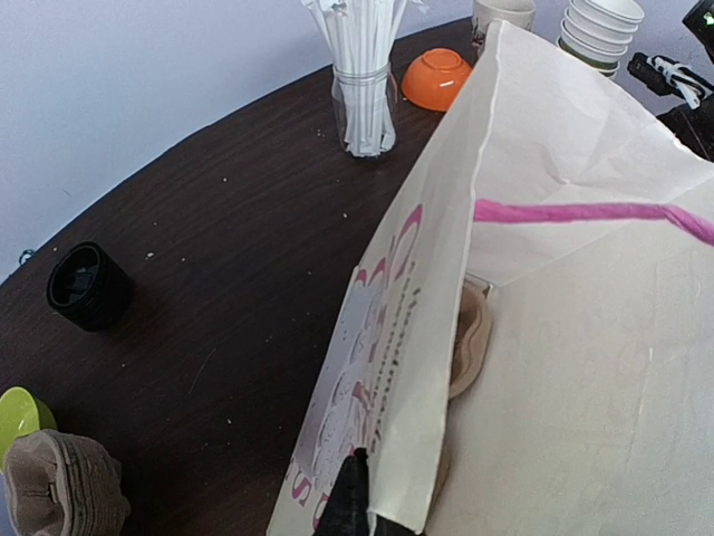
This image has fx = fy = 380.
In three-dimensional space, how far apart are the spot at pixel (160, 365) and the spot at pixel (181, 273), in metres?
0.111 m
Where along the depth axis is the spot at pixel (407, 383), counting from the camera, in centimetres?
7.5 cm
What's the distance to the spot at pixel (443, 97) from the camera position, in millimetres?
473 mm
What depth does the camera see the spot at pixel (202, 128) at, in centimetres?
51.9 cm
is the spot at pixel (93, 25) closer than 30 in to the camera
yes
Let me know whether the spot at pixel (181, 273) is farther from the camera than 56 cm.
no
